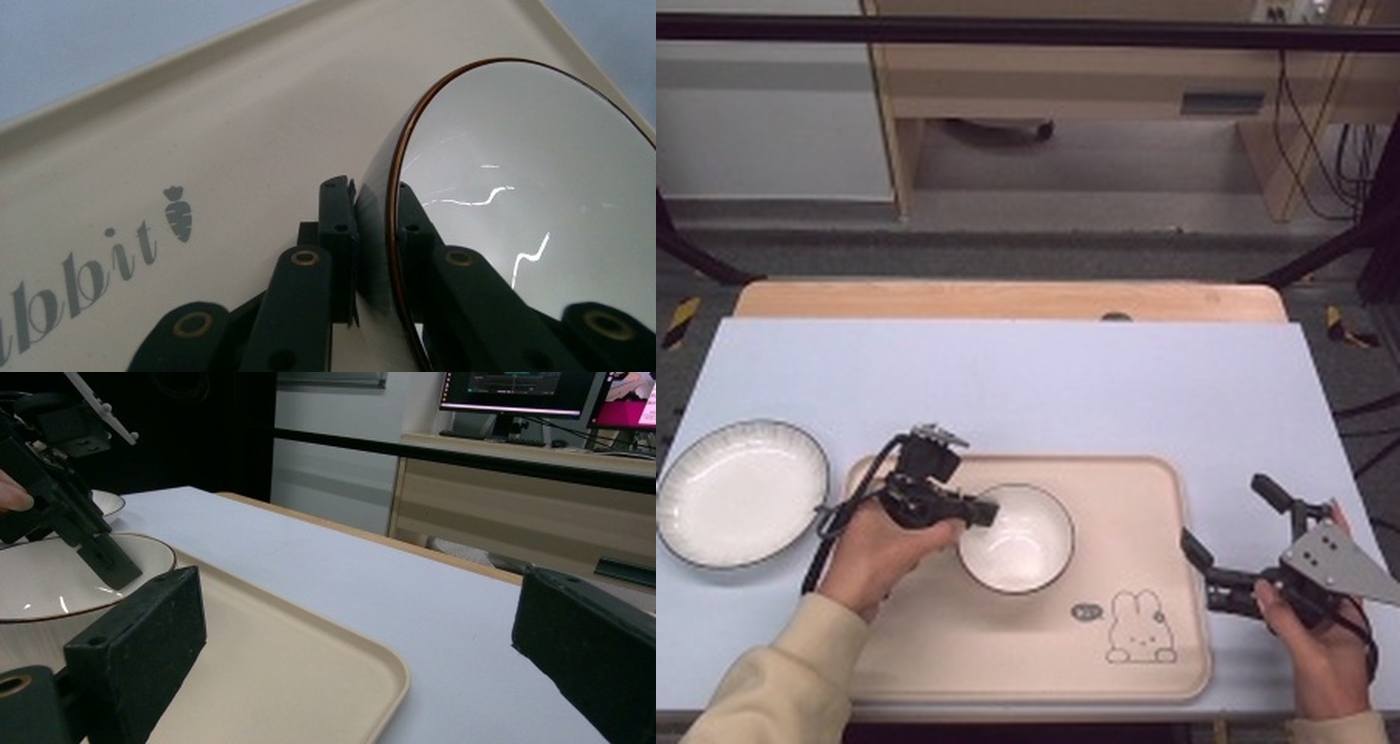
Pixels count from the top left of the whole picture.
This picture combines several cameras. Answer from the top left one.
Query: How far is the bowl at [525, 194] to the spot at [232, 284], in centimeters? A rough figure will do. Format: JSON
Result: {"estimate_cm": 11}
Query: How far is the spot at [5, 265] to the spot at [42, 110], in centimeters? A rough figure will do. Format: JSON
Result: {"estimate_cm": 5}
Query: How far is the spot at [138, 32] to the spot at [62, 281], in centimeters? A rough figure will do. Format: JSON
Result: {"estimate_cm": 10}
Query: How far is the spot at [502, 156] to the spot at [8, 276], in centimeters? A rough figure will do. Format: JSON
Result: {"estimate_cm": 16}
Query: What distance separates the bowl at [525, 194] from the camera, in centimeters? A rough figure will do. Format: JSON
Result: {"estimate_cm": 13}
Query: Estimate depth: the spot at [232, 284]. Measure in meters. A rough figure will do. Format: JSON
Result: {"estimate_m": 0.12}
